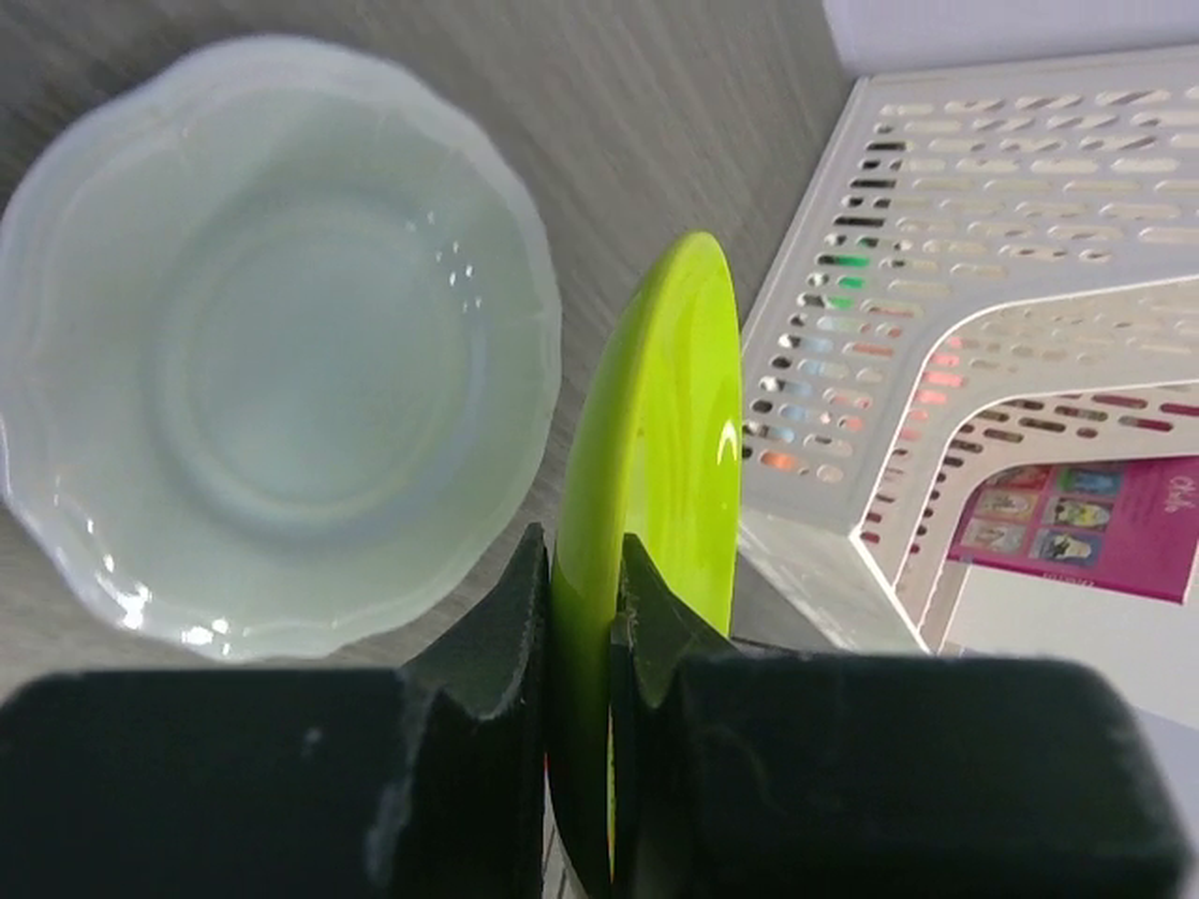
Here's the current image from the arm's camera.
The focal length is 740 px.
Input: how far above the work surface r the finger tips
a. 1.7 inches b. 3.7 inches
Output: b
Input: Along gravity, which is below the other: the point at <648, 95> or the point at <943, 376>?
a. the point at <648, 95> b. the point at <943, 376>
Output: a
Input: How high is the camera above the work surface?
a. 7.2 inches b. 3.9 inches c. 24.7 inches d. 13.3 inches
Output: a
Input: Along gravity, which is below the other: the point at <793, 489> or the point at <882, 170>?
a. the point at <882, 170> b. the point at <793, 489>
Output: a
